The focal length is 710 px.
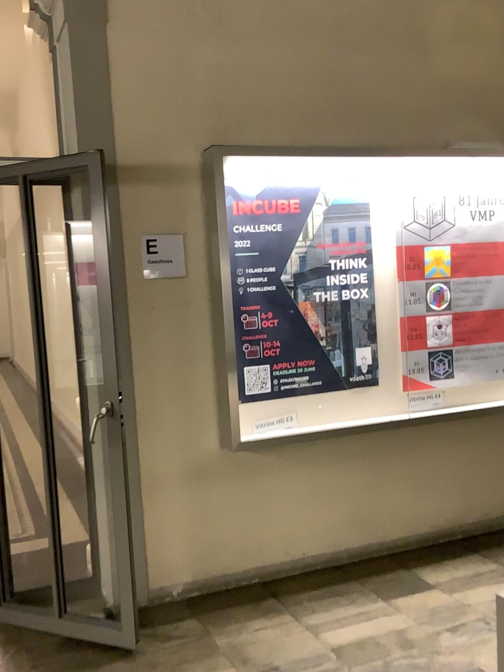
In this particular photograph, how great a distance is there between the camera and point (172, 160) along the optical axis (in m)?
3.45

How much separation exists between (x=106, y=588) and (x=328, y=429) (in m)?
1.37

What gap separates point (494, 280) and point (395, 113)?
44.1 inches

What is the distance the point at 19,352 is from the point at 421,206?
2.28 meters

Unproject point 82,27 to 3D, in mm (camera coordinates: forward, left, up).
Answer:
(3231, 769, 1402)

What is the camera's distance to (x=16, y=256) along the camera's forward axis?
136 inches

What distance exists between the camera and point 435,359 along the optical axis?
401cm

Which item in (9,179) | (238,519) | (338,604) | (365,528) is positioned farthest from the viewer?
(365,528)

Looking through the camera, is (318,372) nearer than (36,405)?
No

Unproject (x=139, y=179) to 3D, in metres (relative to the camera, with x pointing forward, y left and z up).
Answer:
(3.39, 0.54, 0.74)

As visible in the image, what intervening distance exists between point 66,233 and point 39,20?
1.21m

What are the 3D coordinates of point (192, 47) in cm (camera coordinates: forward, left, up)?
(346, 29, 140)

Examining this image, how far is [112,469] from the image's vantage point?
2960mm

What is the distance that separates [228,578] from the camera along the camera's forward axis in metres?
3.63

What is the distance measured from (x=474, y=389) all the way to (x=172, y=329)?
1818mm

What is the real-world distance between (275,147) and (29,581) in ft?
8.08

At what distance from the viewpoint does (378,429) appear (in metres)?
3.96

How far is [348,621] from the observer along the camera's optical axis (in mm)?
3201

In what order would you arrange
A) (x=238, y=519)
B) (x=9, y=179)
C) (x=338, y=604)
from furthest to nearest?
1. (x=238, y=519)
2. (x=338, y=604)
3. (x=9, y=179)

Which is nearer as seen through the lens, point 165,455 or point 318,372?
point 165,455

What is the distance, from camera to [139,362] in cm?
341

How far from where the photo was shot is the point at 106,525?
9.85 feet

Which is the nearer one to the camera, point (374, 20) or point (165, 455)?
point (165, 455)
